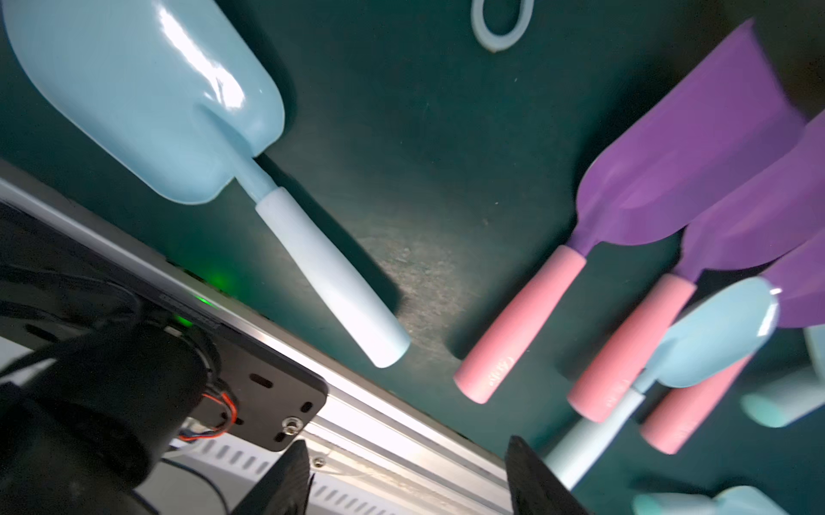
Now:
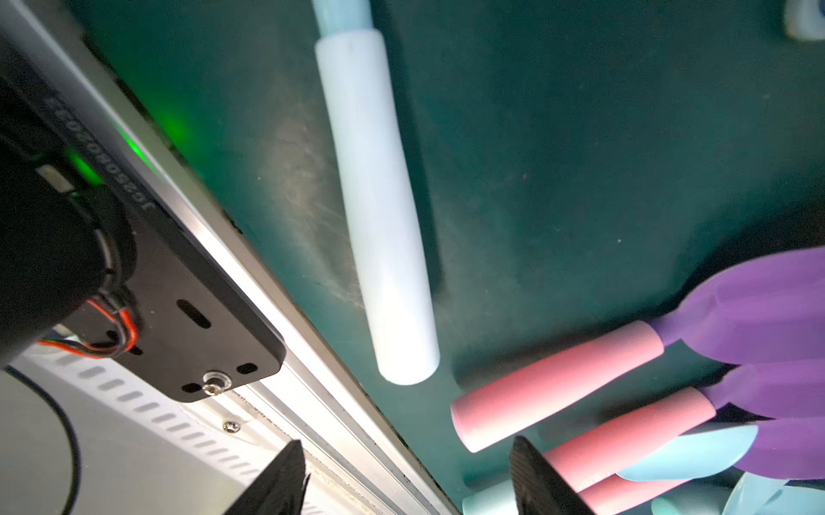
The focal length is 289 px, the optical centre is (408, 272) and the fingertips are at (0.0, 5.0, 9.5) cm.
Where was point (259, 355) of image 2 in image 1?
[310, 394]
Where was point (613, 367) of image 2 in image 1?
[555, 291]
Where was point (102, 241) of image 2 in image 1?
[200, 354]
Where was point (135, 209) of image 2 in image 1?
[211, 331]
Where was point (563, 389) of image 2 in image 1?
[525, 325]
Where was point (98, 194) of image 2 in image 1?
[192, 330]
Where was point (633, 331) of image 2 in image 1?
[556, 256]
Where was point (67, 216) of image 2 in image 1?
[182, 347]
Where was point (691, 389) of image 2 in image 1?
[665, 275]
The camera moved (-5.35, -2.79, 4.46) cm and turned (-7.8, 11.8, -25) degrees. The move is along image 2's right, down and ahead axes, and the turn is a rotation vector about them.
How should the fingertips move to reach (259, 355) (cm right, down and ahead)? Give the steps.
In image 1: (310, 394)
Lens distortion: small
Corrected for the turn = (310, 394) rotated by (7.8, -11.8, 25) degrees = (206, 293)
Disparity in y = 293 - 355 = -62 px
Pixels from centre = 293 - 272 = 21 px
Depth = (focal length * move down - pixels from centre * move ahead) / disparity = (289 * (-2.79) - 21 * 4.46) / (-62) = (-806.31 - 93.66) / (-62) = -899.97 / (-62) = 14.5 cm
Right of the camera ≈ -7.5 cm
Down from the camera ≈ 3.8 cm
From the fingertips = (right, down, depth) - fingertips = (-7.5, 3.8, 14.5) - (0.0, 5.0, 9.5) = (-7.5, -1.2, 5.0) cm
Is that point where the fingertips would close? no
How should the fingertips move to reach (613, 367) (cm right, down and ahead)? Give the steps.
In image 1: (555, 291)
Lens distortion: small
Corrected for the turn = (555, 291) rotated by (7.8, -11.8, 25) degrees = (475, 296)
Disparity in x = 475 - 613 = -138 px
Pixels from centre = 475 - 408 = 67 px
Depth = (focal length * move right - pixels from centre * move ahead) / disparity = (289 * (-5.35) - 67 * 4.46) / (-138) = (-1546.15 - 298.82) / (-138) = -1844.97 / (-138) = 13.4 cm
Right of the camera ≈ 9.6 cm
Down from the camera ≈ 4.1 cm
From the fingertips = (right, down, depth) - fingertips = (9.6, 4.1, 13.4) - (0.0, 5.0, 9.5) = (9.6, -0.9, 3.9) cm
Is that point where the fingertips would close? no
